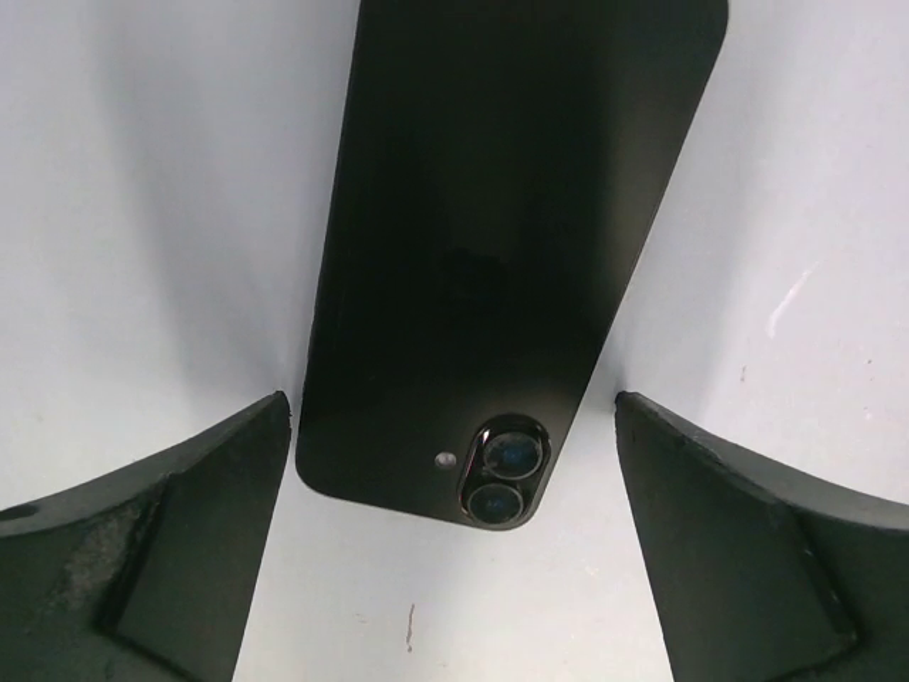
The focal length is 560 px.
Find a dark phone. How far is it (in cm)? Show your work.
Pixel: (513, 135)
Opposite edges: (329, 221), (633, 268)
Size in pixels = √((633 - 329)² + (268 - 221)²) = 308 px
Actual size ≈ 7.2 cm
Depth = focal length · actual size / size in pixels = 560 · 7.2 / 308 = 13.1 cm
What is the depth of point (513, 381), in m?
0.146
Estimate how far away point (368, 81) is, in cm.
11.6
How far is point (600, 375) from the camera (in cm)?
14.6
